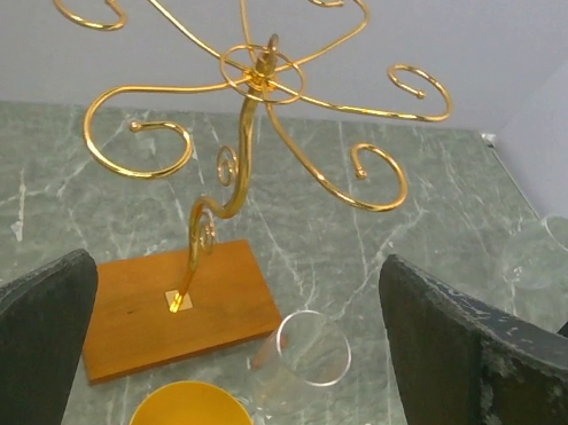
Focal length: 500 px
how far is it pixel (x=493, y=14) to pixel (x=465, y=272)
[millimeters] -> about 395 millimeters
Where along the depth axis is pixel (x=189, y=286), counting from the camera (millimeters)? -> about 540 millimeters
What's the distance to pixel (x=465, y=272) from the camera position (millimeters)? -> about 741 millimeters
